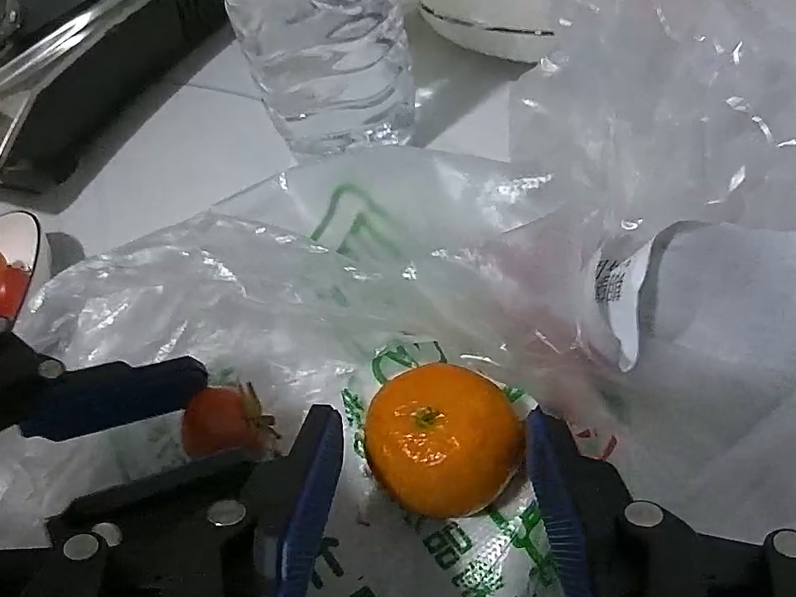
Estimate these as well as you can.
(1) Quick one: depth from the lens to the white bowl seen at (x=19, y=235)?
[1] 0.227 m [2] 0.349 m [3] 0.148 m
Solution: 1
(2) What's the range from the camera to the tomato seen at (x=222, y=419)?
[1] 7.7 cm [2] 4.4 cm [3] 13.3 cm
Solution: 3
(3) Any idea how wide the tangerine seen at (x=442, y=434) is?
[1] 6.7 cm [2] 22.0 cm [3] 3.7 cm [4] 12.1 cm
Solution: 3
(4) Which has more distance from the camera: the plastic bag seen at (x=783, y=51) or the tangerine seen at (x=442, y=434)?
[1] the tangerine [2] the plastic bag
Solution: 1
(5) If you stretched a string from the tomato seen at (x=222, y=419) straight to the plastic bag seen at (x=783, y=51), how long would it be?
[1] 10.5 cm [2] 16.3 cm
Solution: 2
